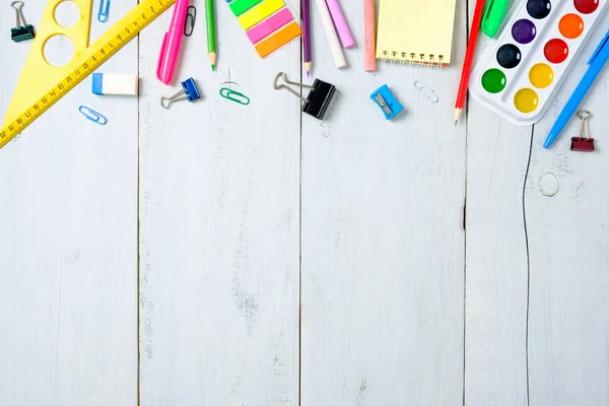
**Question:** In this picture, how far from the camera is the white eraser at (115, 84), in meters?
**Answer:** approx. 0.998 meters

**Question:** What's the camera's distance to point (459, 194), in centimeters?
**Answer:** approx. 101.9 centimeters

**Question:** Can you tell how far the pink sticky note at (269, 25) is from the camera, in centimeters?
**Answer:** approx. 99.9 centimeters

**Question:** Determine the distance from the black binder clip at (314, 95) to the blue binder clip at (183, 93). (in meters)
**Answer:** approx. 0.133 meters

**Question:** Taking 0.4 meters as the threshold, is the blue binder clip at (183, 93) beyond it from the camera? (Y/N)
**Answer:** Y

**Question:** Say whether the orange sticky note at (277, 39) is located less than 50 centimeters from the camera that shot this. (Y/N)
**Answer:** N

